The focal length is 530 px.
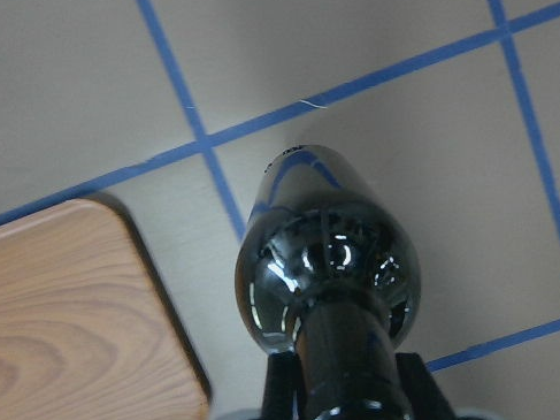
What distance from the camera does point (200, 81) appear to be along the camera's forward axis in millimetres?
407

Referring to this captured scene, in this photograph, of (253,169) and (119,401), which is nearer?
(253,169)

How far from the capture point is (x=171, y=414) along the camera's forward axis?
18.58 inches

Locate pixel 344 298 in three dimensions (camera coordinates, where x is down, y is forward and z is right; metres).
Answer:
(0.029, 0.173, 0.021)

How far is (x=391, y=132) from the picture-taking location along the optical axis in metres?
0.407

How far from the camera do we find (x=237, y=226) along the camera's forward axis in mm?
432

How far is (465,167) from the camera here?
1.344 ft

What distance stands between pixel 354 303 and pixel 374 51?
274 millimetres

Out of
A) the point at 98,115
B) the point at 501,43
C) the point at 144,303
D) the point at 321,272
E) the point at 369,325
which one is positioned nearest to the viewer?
the point at 369,325

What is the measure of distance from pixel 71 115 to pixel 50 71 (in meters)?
0.036

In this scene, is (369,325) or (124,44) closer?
(369,325)

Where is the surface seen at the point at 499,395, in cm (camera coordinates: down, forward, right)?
(15.8, 45.2, 18.8)

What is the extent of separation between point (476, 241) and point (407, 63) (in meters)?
0.151

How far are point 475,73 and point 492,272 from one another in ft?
0.523

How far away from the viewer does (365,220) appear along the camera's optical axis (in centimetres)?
19.9

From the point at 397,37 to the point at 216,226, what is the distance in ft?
0.663

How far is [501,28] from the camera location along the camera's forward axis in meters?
0.385

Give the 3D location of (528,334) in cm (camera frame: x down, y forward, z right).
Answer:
(10.4, 43.8, 20.7)

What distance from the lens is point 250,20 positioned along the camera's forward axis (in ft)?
1.296

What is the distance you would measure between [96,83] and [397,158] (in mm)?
239

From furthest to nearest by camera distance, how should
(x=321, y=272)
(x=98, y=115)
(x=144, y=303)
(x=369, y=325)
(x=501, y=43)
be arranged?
(x=144, y=303)
(x=98, y=115)
(x=501, y=43)
(x=321, y=272)
(x=369, y=325)

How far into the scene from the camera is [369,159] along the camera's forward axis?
41.3 centimetres

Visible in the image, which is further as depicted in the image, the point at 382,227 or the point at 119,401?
the point at 119,401
